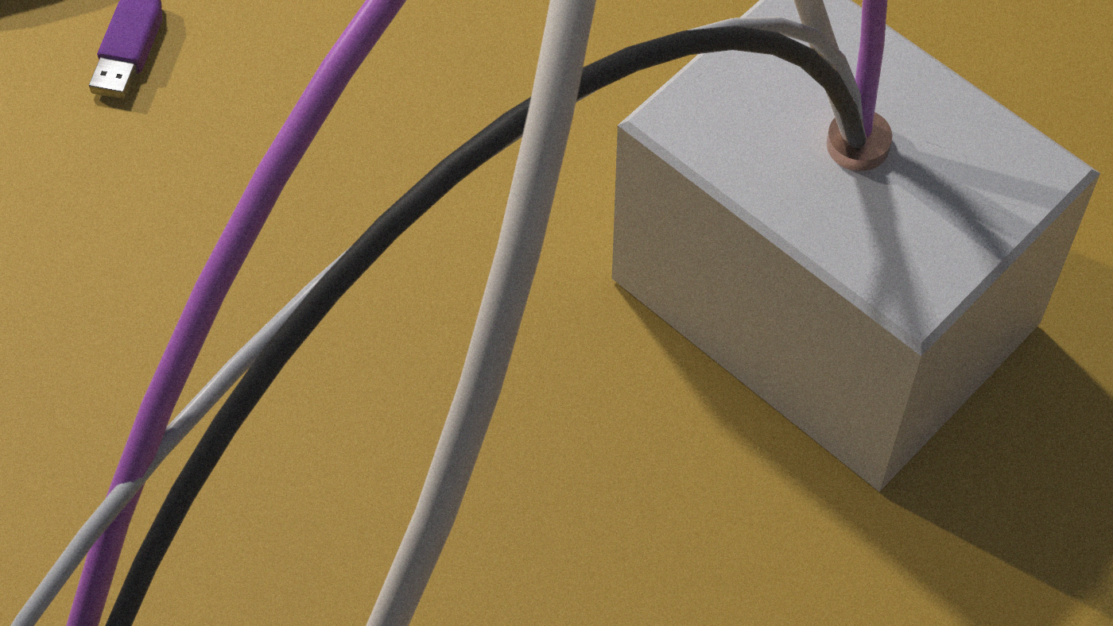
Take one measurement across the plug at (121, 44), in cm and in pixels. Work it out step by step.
True size ~ 1.6 cm
Opposite edges: (103, 37), (147, 55)
Size in the image = sqrt((147 - 103)**2 + (55 - 37)**2) = 48 px
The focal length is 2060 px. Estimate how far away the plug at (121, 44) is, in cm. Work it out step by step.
Depth = focal length * true size / size in the image = 2060 * 1.6 / 48 = 68.7 cm
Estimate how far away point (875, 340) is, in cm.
53.9
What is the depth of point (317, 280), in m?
0.414
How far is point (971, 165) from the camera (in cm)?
55.4
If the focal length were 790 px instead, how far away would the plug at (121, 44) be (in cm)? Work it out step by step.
Depth = focal length * true size / size in the image = 790 * 1.6 / 48 = 26.3 cm
